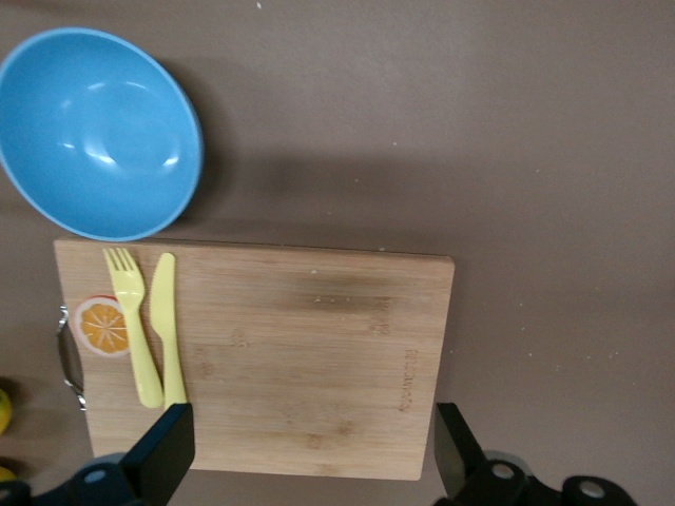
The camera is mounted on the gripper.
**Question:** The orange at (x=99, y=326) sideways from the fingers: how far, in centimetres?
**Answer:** The lateral offset of the orange at (x=99, y=326) from the gripper fingertips is 19.9 centimetres to the left.

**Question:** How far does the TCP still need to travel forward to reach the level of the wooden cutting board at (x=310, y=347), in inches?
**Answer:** Looking down the gripper's axis, the fingertips are behind the wooden cutting board at (x=310, y=347) by 7.6 inches.

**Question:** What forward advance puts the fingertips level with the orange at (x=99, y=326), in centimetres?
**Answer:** The forward distance from the fingertips along the approach axis to the orange at (x=99, y=326) is 18.7 centimetres.

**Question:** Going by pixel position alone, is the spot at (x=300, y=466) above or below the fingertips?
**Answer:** In the shot, the spot at (x=300, y=466) is below the fingertips.

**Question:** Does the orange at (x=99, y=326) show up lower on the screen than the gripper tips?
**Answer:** No.

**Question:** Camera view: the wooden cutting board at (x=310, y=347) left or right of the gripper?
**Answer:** The side of the gripper that the wooden cutting board at (x=310, y=347) is on is the left.

